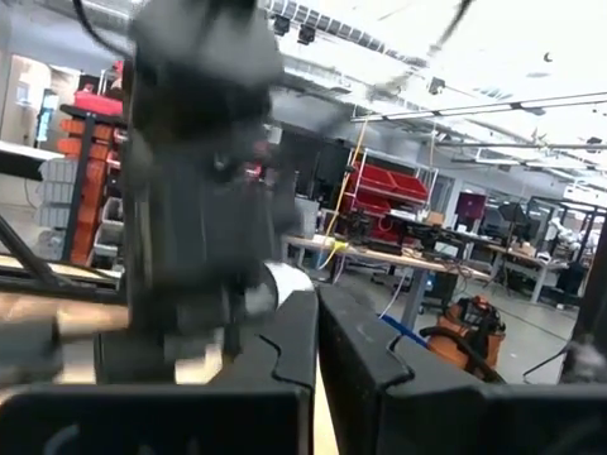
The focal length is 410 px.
pixel (606, 171) observed depth	540 cm
pixel (409, 300) camera range	333 cm
pixel (415, 183) distance from lens	484 cm
point-to-point distance pixel (118, 381)–pixel (415, 183)	490 cm
pixel (118, 381) depth from viewpoint	16 cm
pixel (493, 70) or pixel (114, 115) in front	pixel (114, 115)
